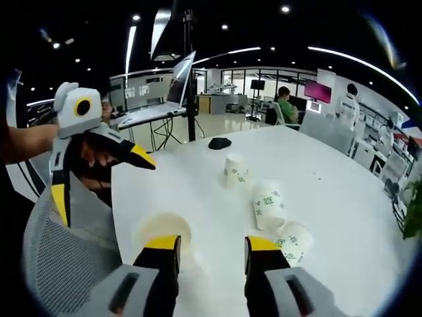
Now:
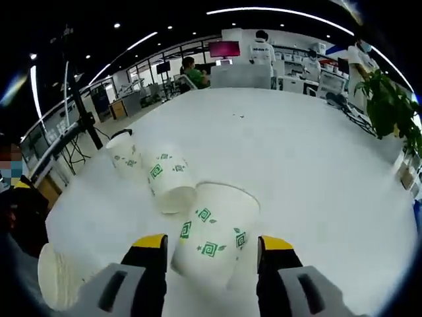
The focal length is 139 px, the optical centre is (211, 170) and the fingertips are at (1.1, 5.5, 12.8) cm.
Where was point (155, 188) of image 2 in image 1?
[263, 210]
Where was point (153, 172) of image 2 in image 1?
[266, 200]
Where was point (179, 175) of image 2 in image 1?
[281, 210]
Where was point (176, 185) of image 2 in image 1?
[278, 215]
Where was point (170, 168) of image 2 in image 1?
[277, 204]
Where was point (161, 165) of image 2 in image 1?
[273, 198]
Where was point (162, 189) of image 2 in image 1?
[268, 213]
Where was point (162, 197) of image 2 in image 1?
[265, 218]
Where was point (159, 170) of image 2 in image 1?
[270, 201]
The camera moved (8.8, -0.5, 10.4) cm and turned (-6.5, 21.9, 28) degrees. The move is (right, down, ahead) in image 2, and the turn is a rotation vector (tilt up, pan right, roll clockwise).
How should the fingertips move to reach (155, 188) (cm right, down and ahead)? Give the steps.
Same point in image 1: (263, 210)
Lens distortion: too large to triangulate
Depth: about 15.6 cm
Right of the camera: about -6.8 cm
Down from the camera: about 2.2 cm
Offset = (right, down, depth) - fingertips = (-6.8, 2.2, 15.6) - (1.1, 5.5, 12.8) = (-7.9, -3.3, 2.8) cm
Between the fingers? no
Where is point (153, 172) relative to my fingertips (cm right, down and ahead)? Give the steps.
Same point in image 1: (266, 200)
Lens distortion: too large to triangulate
Depth: about 16.4 cm
Right of the camera: about -7.4 cm
Down from the camera: about 0.3 cm
Offset = (right, down, depth) - fingertips = (-7.4, 0.3, 16.4) - (1.1, 5.5, 12.8) = (-8.5, -5.2, 3.6) cm
Between the fingers? no
